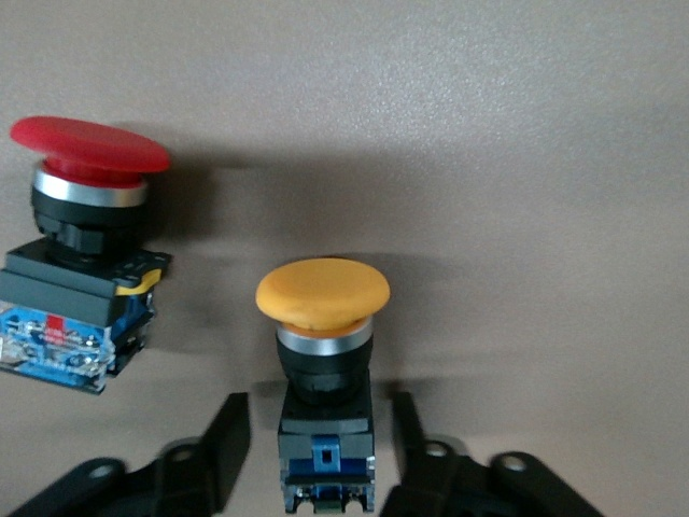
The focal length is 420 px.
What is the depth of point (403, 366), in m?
0.157
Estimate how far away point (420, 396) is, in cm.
16.0
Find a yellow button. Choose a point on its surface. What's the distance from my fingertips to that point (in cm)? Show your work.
Where the fingertips would meet: pixel (319, 411), depth ≈ 16.4 cm
Yellow button: pixel (314, 293), depth ≈ 11.9 cm
Forward = object depth - fingertip depth = 11.9 - 16.4 = -4.5 cm
Right of the fingertips ≈ 0.2 cm
Down from the fingertips ≈ -5.0 cm
Distance = √(forward² + right² + down²) = √((-4.5)² + 0.2² + (-5.0)²) = 6.7 cm
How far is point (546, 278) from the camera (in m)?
0.147
